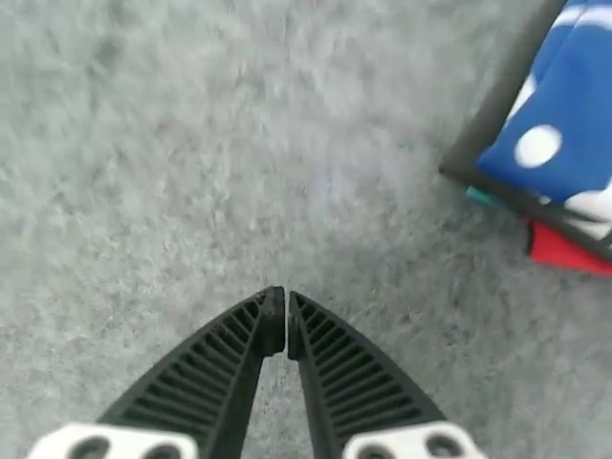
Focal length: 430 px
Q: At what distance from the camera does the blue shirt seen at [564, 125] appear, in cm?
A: ~12.8 centimeters.
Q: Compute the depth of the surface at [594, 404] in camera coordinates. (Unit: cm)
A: ~16.4 centimeters.
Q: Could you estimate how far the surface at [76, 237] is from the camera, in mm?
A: ~170 millimeters.
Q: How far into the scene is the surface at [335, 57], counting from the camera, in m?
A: ~0.189 meters.
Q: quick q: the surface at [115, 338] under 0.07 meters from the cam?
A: No.
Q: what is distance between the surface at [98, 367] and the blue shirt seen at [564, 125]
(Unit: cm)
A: ~17.5 centimeters.
